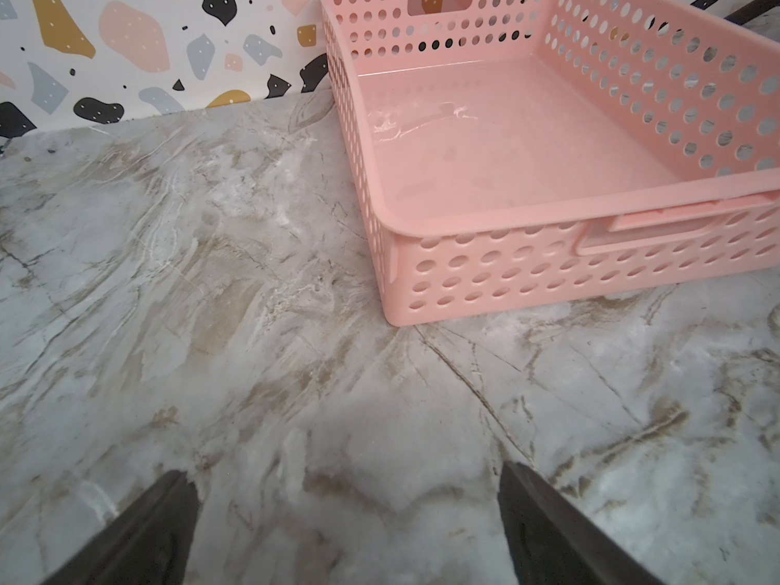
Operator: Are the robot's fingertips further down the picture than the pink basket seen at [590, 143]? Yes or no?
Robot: Yes.
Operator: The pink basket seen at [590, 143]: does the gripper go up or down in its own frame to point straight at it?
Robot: Move up.
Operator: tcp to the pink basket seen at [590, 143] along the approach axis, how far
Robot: 244 mm along the approach axis.
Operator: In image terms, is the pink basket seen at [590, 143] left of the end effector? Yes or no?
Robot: no
